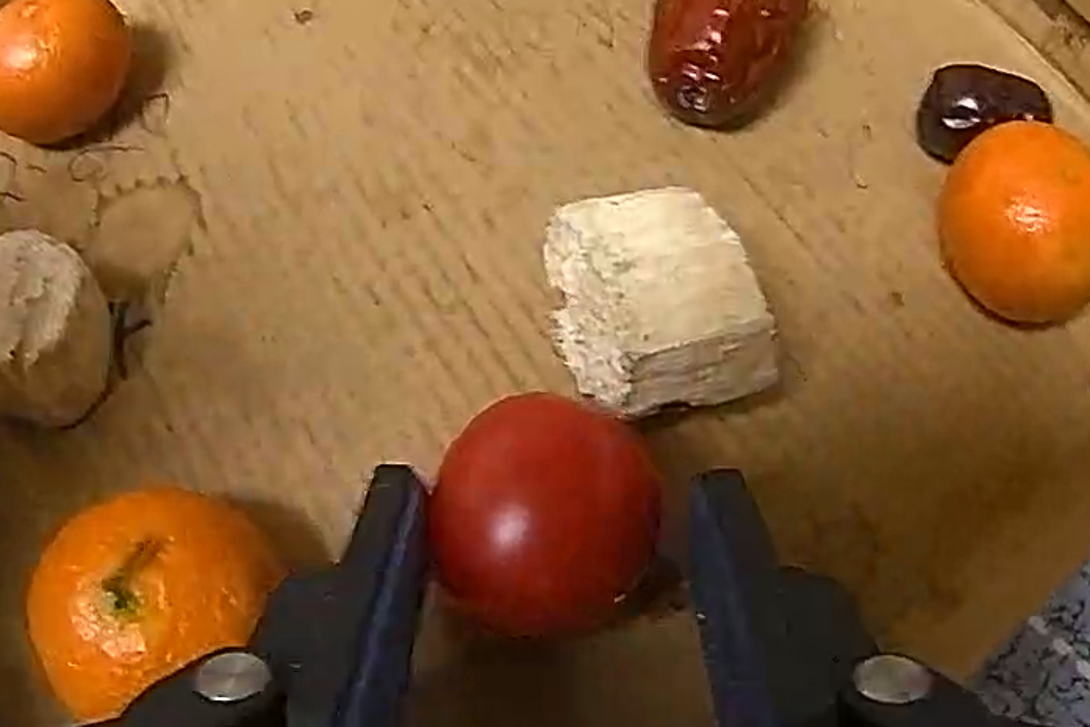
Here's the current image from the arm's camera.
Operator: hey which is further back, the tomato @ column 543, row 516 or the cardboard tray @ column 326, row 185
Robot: The cardboard tray
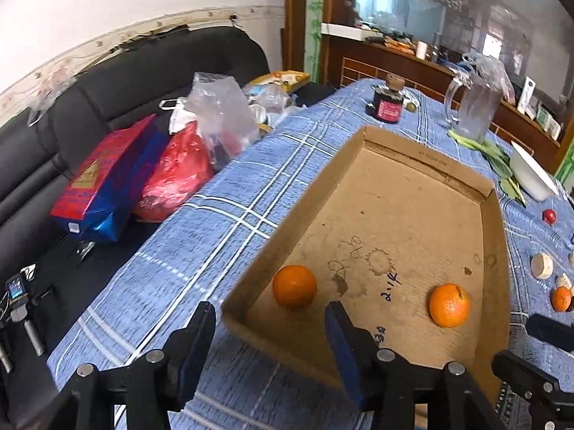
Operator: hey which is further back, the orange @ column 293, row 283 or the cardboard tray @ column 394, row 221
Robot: The cardboard tray
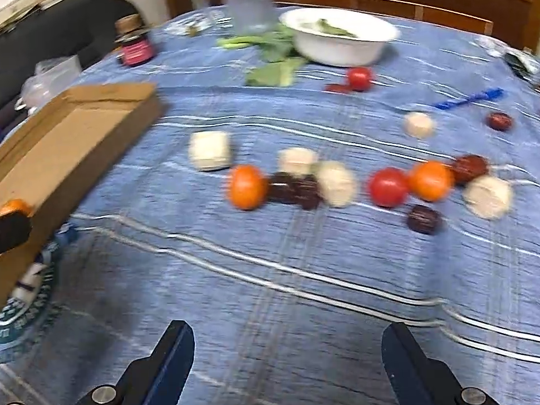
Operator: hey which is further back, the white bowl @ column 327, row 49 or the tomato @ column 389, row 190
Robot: The white bowl
